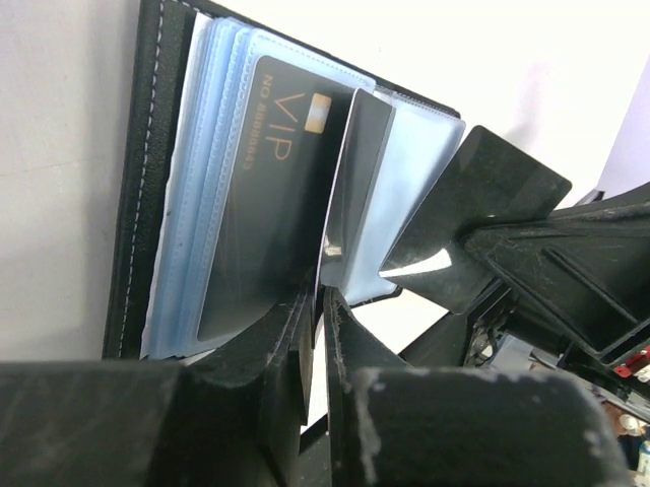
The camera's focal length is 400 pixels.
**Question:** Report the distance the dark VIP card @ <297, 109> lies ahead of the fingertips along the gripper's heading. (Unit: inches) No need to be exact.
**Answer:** Still 1 inch.

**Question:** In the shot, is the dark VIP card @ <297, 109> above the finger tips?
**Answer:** Yes.

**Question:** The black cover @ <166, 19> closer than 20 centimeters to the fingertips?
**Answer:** Yes

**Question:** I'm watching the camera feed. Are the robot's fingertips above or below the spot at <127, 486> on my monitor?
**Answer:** The robot's fingertips appear above the spot at <127, 486> in the frame.

